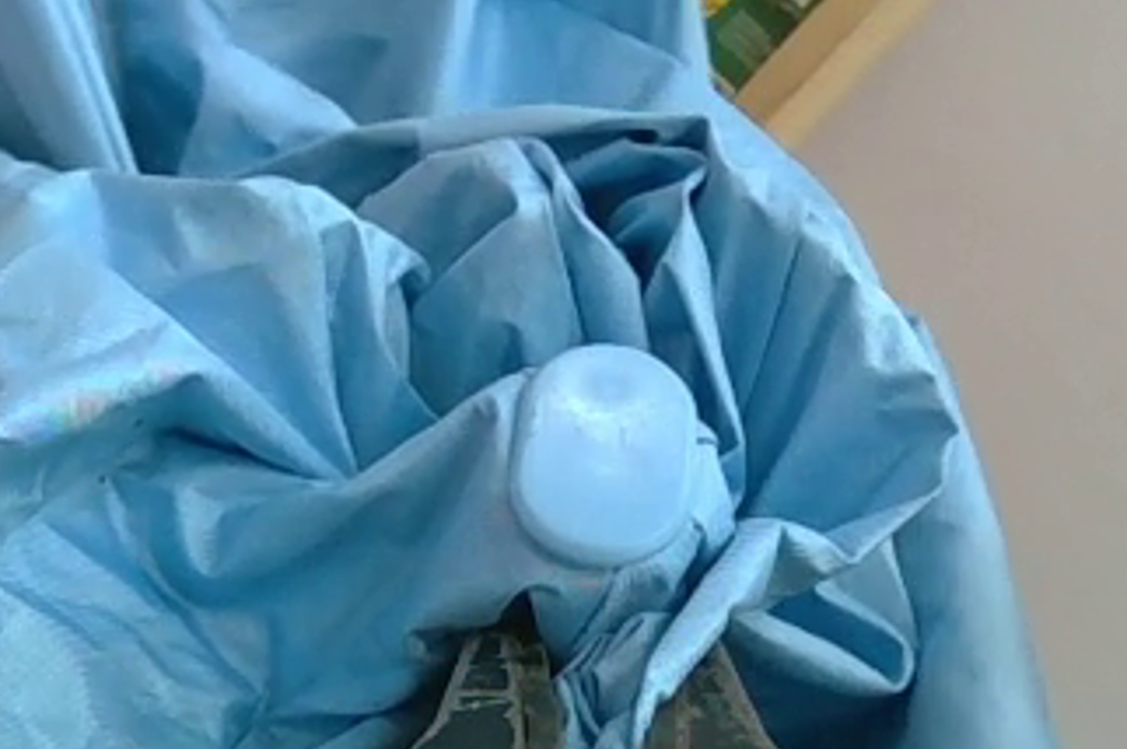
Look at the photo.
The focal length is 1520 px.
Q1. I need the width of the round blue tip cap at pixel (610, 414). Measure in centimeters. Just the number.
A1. 1.4

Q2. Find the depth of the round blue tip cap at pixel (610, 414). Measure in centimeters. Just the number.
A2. 12.4

